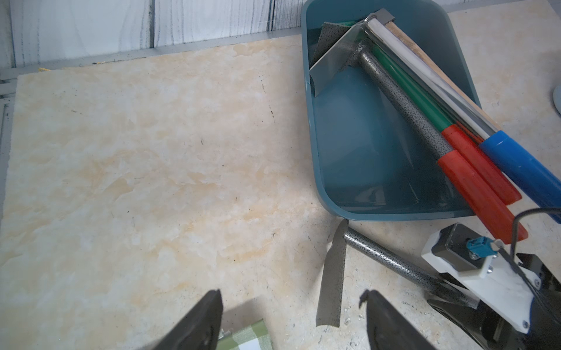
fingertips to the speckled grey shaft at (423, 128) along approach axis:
0.198 m
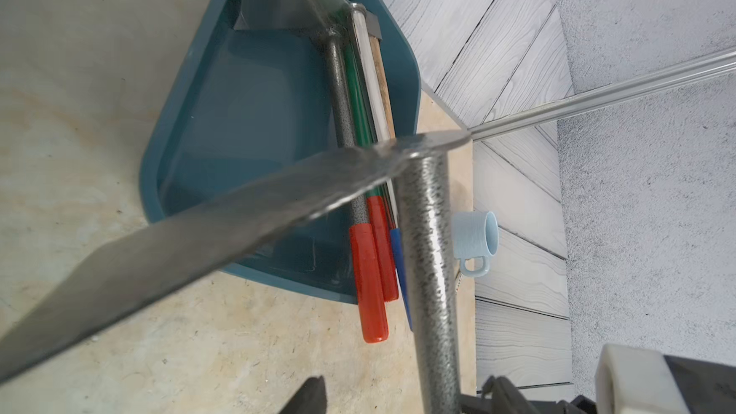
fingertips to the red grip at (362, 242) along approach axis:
0.179 m
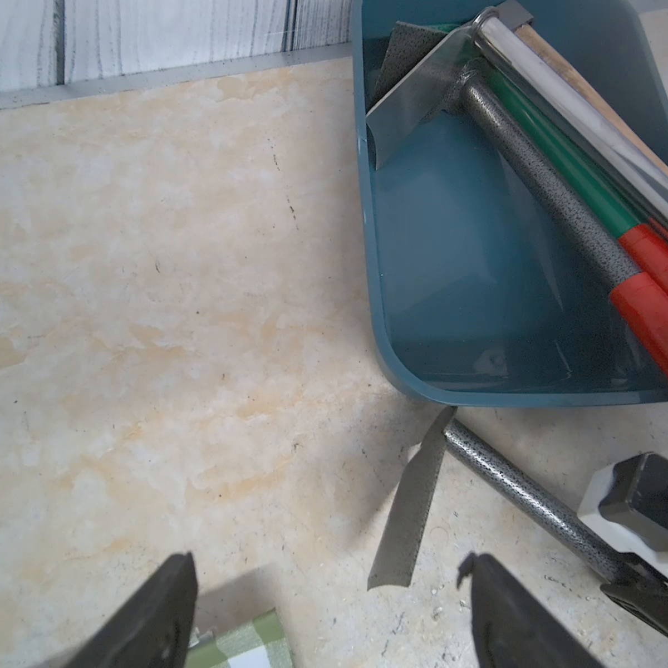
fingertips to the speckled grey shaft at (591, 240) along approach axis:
0.193 m
